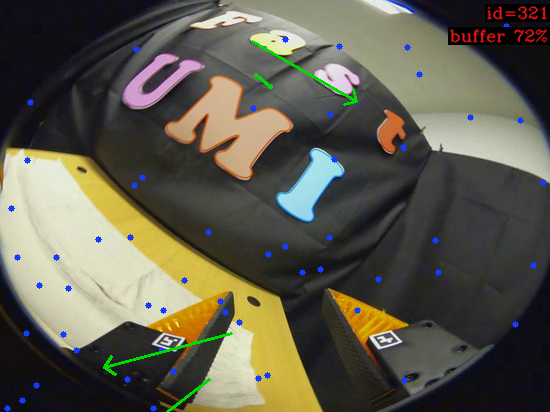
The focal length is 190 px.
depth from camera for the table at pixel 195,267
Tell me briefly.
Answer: Around 54.0 cm.
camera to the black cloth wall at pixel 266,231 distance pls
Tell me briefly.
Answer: 65.6 cm, roughly.
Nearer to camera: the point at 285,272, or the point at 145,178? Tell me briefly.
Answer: Pretty sure it's the point at 145,178.
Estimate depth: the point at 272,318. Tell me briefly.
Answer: Roughly 52.3 cm.
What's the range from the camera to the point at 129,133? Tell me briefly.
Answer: 47.9 cm from the camera.
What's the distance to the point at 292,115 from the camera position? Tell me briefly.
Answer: Roughly 61.9 cm.
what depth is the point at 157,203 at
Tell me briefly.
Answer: That's 58.6 cm.
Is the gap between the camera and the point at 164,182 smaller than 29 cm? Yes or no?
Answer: no
